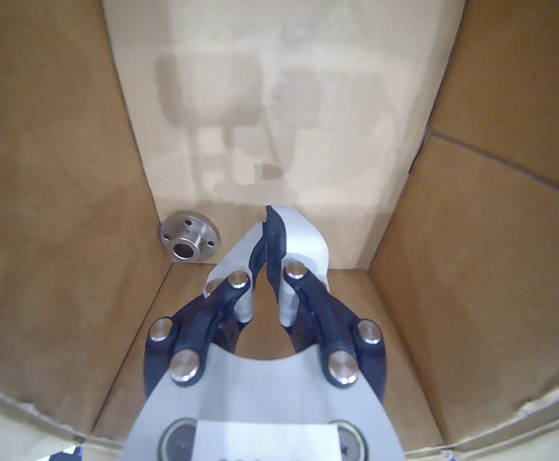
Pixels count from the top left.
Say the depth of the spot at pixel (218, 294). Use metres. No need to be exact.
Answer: Approx. 0.08 metres.
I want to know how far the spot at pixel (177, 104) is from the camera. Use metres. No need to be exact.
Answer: Approx. 0.14 metres.
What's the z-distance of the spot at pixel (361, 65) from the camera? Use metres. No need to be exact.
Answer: Approx. 0.12 metres.
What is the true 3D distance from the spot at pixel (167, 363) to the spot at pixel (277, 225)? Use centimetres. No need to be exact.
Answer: Approx. 7 centimetres.
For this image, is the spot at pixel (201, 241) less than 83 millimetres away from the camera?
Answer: No.
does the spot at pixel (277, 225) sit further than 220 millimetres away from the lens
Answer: No.
